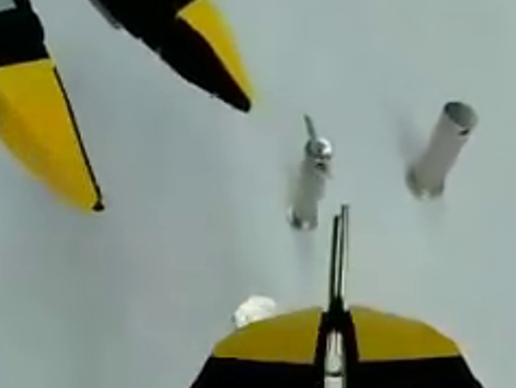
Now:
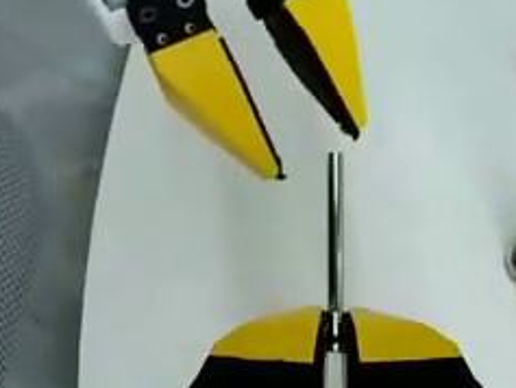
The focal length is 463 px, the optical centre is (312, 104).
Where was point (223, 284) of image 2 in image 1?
out of view
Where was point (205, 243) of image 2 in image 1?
out of view
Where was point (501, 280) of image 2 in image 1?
hidden
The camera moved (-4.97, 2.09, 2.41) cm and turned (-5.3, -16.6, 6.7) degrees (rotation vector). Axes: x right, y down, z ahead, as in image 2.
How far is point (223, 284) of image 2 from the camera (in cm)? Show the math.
Match in image 1: out of view, so can't triangulate
Estimated depth ~ 19.7 cm
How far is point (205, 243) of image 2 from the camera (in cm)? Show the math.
Match in image 1: out of view, so can't triangulate
Estimated depth ~ 21.1 cm
